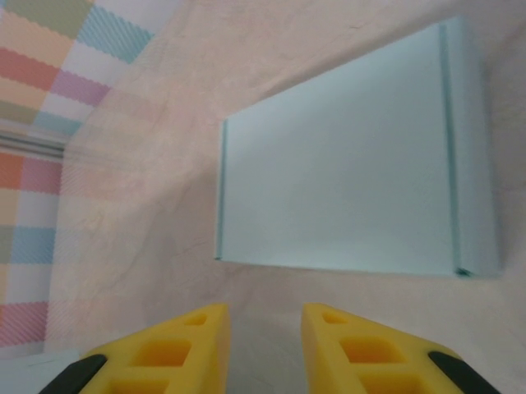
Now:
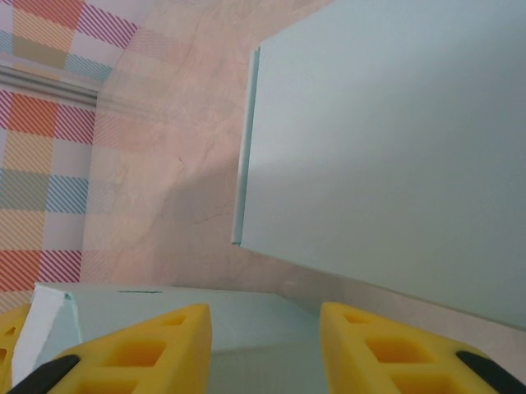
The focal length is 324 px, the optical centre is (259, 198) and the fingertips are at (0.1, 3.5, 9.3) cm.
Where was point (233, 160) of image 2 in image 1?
[209, 199]
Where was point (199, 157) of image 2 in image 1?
[176, 199]
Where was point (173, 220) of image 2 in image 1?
[154, 255]
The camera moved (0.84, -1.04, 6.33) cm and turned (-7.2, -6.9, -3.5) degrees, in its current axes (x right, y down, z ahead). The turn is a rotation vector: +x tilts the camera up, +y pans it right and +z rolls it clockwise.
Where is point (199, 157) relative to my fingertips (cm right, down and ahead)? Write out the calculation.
Same point in image 1: (176, 199)
Lens distortion: small
Without the rotation = (176, 199) rotated by (7.2, 6.9, 3.5) degrees = (217, 155)
Parallax in x = 217 - 199 = 18 px
Pixels from centre = 217 - 259 = -42 px
Depth = (focal length * move right - pixels from centre * move ahead) / parallax = (324 * 0.84 - (-42) * 6.33) / 18 = (272.16 - (-265.86)) / 18 = 538.02 / 18 = 29.9 cm
Right of the camera = (x - centre x) * depth / focal length = (199 - 259) * 29.9 / 324 = -5.5 cm
Down from the camera = (y - centre y) * depth / focal length = (157 - 198) * 29.9 / 324 = -3.8 cm
Offset = (right, down, depth) - fingertips = (-5.5, -3.8, 29.9) - (0.1, 3.5, 9.3) = (-5.6, -7.3, 20.6) cm
Between the fingers? no
